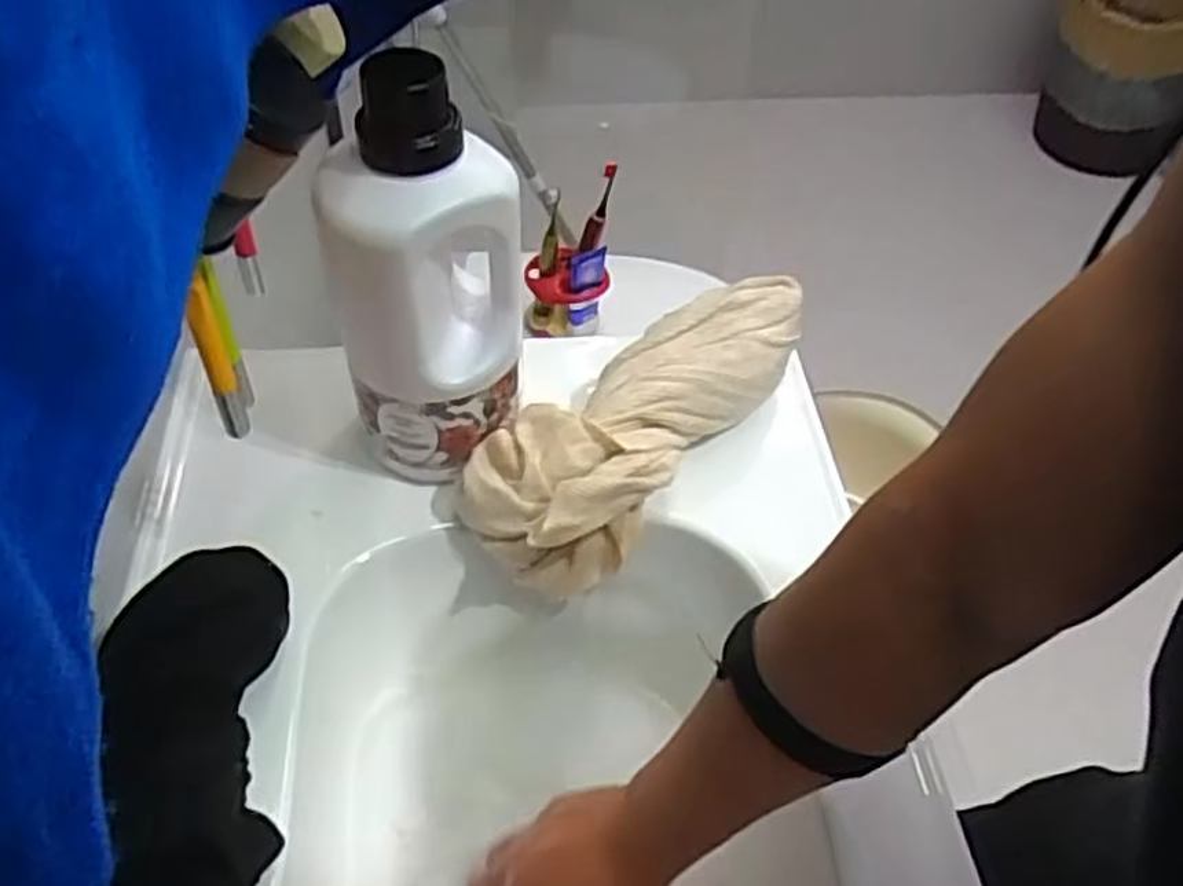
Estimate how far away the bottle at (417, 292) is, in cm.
60.9
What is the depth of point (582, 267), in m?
1.234
